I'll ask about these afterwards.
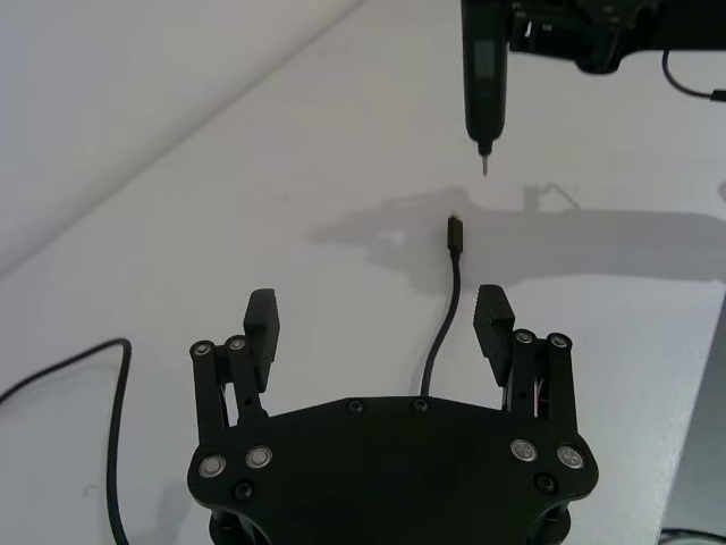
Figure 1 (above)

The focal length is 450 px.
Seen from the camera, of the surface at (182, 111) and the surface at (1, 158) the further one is the surface at (182, 111).
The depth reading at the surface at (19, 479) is 0.29 metres.
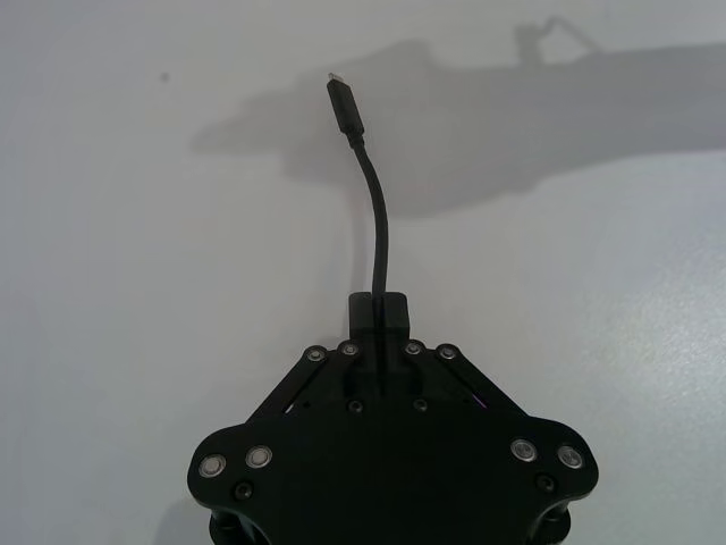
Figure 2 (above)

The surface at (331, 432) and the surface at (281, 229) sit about 0.13 metres from each other.
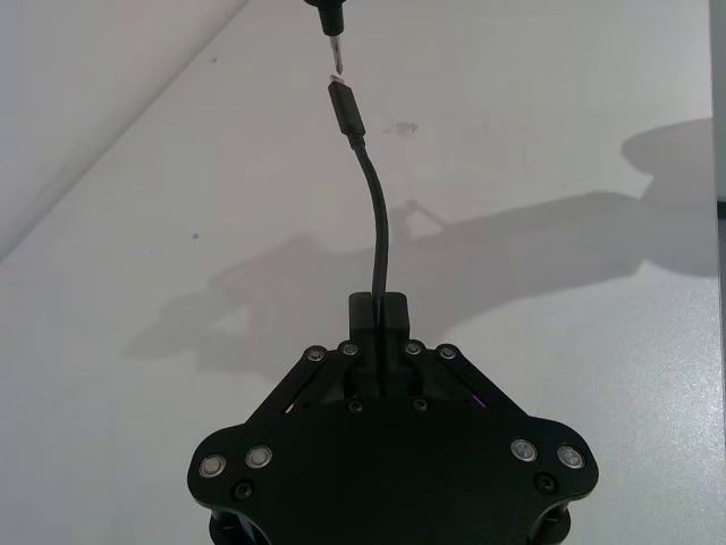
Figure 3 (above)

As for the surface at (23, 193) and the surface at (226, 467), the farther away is the surface at (23, 193).
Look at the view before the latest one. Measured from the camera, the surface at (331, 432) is 0.11 metres away.
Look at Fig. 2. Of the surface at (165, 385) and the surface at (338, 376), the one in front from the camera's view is the surface at (338, 376).
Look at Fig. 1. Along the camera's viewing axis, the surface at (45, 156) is 0.44 metres out.
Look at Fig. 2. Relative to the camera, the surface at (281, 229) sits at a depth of 0.22 metres.
